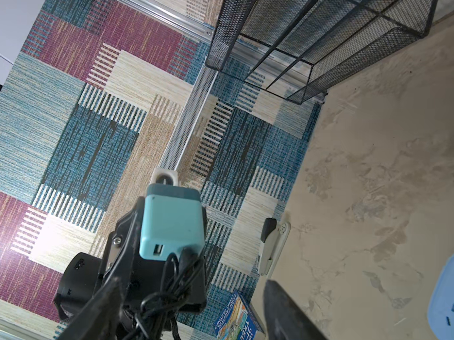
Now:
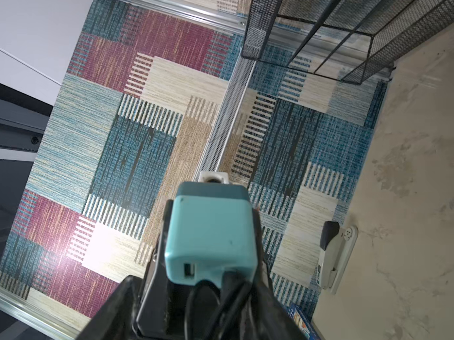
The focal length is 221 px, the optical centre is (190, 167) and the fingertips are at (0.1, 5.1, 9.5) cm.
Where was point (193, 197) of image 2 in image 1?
[162, 196]
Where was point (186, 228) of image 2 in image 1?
[158, 219]
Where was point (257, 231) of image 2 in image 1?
[204, 225]
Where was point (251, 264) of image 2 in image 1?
[201, 244]
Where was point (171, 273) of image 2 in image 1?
[143, 252]
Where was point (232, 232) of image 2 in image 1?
[190, 224]
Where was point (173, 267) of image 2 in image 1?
[147, 247]
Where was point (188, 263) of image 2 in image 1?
[158, 244]
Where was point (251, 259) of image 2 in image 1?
[201, 241]
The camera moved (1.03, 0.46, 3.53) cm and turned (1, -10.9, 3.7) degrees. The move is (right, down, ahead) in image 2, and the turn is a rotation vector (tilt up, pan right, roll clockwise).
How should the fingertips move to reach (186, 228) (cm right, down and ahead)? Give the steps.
Same point in image 1: (158, 219)
Lens distortion: small
Without the rotation = (158, 219) rotated by (-1, 10.9, -3.7) degrees = (204, 223)
Shift in x = 204 - 186 = 18 px
Pixels from centre = 204 - 190 = 14 px
Depth = (focal length * move right - pixels from centre * move ahead) / shift = (221 * 1.03 - 14 * 3.53) / 18 = (227.63 - 49.42) / 18 = 178.21 / 18 = 9.9 cm
Right of the camera = (x - centre x) * depth / focal length = (186 - 190) * 9.9 / 221 = -0.2 cm
Down from the camera = (y - centre y) * depth / focal length = (228 - 167) * 9.9 / 221 = 2.7 cm
From the fingertips = (right, down, depth) - fingertips = (-0.2, 2.7, 9.9) - (0.1, 5.1, 9.5) = (-0.3, -2.4, 0.4) cm
Between the fingers? no
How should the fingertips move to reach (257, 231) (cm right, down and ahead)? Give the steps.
Same point in image 1: (204, 225)
Lens distortion: small
Without the rotation = (204, 225) rotated by (-1, 10.9, -3.7) degrees = (251, 229)
Shift in x = 251 - 257 = -6 px, too small to triangulate
Depth ≈ 11.1 cm
Right of the camera ≈ 3.3 cm
Down from the camera ≈ 3.0 cm
From the fingertips = (right, down, depth) - fingertips = (3.3, 3.0, 11.1) - (0.1, 5.1, 9.5) = (3.2, -2.1, 1.6) cm
Between the fingers? no
